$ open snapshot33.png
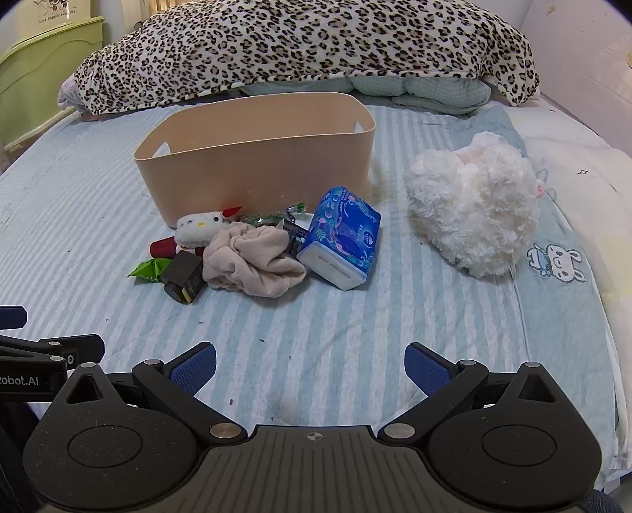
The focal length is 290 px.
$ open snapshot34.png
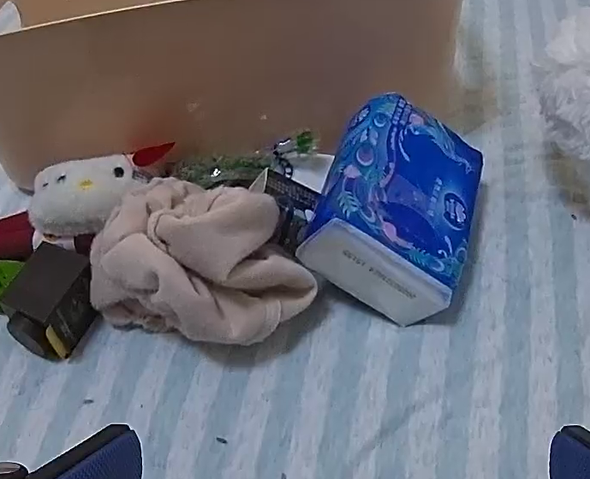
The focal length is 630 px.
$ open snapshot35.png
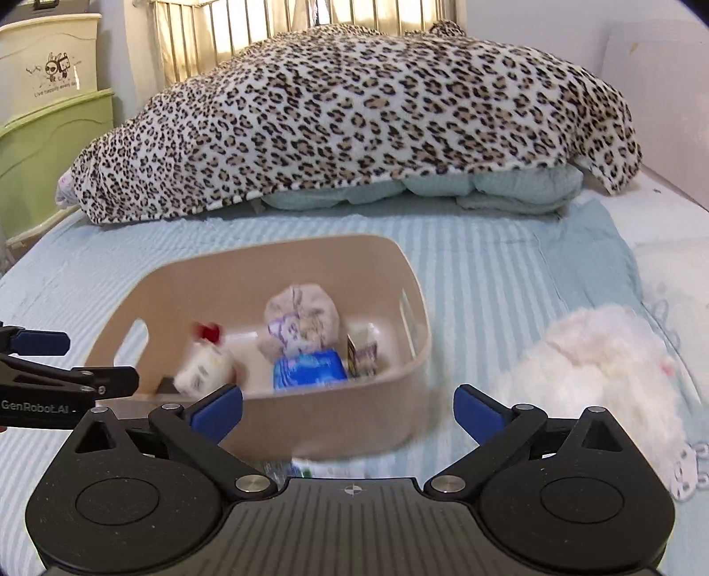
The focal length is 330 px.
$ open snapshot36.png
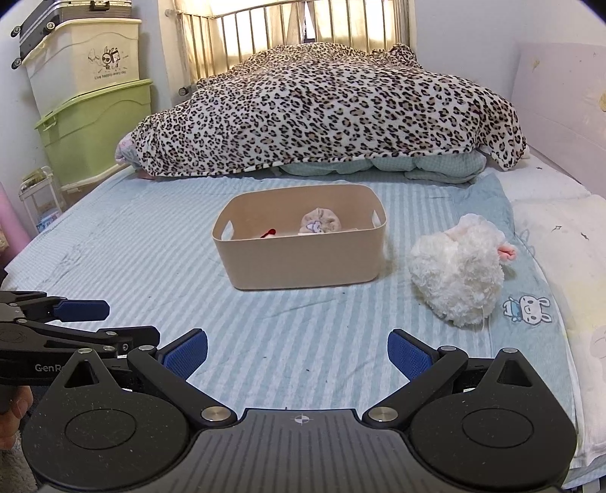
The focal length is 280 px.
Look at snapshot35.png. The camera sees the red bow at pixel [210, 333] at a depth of 13.6 inches.
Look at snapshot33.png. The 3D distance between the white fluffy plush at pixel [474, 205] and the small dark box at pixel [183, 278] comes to 11.8 inches.
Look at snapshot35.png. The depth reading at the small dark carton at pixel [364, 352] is 12.2 inches.
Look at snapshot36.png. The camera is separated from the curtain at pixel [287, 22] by 58.7 inches.
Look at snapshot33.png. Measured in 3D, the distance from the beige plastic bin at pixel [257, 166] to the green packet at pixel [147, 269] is 6.5 inches.
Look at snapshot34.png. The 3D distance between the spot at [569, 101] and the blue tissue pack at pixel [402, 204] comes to 3.7 inches.
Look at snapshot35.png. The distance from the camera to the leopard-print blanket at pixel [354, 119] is 19.9 inches.
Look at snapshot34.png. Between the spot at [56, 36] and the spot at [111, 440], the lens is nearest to the spot at [111, 440].
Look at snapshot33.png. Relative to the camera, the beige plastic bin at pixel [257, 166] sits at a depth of 11.6 inches.
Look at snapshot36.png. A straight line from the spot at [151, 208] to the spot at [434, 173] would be 36.2 inches long.
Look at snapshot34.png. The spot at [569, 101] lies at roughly 10.8 inches from the camera.
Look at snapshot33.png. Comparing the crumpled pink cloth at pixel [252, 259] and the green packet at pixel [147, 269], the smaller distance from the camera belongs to the crumpled pink cloth.
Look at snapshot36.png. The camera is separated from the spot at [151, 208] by 32.1 inches.
